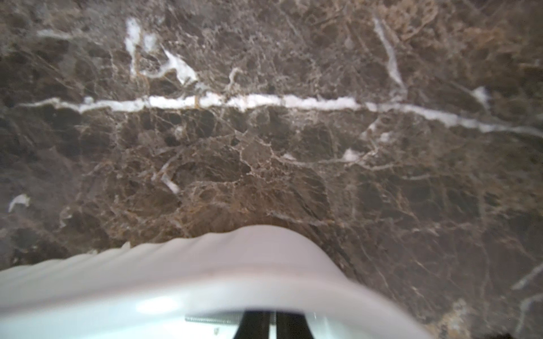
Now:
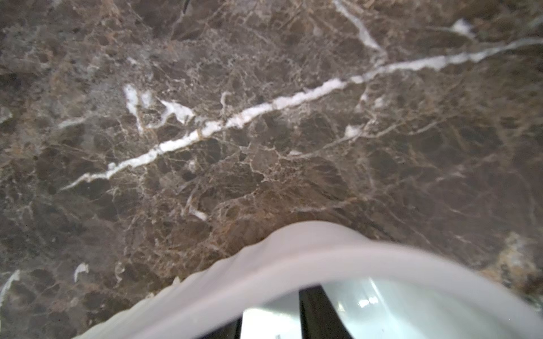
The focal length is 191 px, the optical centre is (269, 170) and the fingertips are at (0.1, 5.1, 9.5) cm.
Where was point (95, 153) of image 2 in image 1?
[72, 79]
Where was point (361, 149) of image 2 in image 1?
[354, 177]
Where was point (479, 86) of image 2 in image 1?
[478, 156]
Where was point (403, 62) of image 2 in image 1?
[419, 106]
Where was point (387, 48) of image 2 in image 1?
[409, 87]
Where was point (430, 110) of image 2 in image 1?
[428, 162]
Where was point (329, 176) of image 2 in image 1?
[315, 192]
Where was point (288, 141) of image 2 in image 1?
[286, 143]
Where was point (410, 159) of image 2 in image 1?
[395, 201]
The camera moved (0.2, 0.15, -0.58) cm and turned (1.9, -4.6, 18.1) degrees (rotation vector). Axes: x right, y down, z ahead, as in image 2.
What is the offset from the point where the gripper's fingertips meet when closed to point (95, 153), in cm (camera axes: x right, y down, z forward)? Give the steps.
Same point in image 1: (72, 79)
Lens distortion: small
Corrected for the turn = (72, 79) rotated by (-1.9, 4.6, -18.1) degrees = (87, 151)
Shift in x = 87 - 95 = -8 px, too small to triangulate
Depth: about 11.3 cm
Right of the camera = (x - centre x) * depth / focal length = (95 - 269) * 11.3 / 191 = -10.3 cm
Down from the camera = (y - centre y) * depth / focal length = (153 - 170) * 11.3 / 191 = -1.0 cm
Offset = (right, down, depth) - fingertips = (-10.3, -1.0, 11.3) - (0.1, 5.1, 9.5) = (-10.4, -6.1, 1.8) cm
Is that point where the fingertips would close? no
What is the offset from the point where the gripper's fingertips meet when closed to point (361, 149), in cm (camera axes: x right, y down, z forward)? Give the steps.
Same point in image 1: (354, 177)
Lens distortion: small, but non-square pixels can throw off triangulation
Depth: about 10.0 cm
Right of the camera = (x - centre x) * depth / focal length = (361 - 269) * 10.0 / 191 = 4.8 cm
Down from the camera = (y - centre y) * depth / focal length = (149 - 170) * 10.0 / 191 = -1.1 cm
Offset = (right, down, depth) - fingertips = (4.8, -1.1, 10.0) - (0.1, 5.1, 9.5) = (4.7, -6.2, 0.5) cm
Is that point where the fingertips would close? no
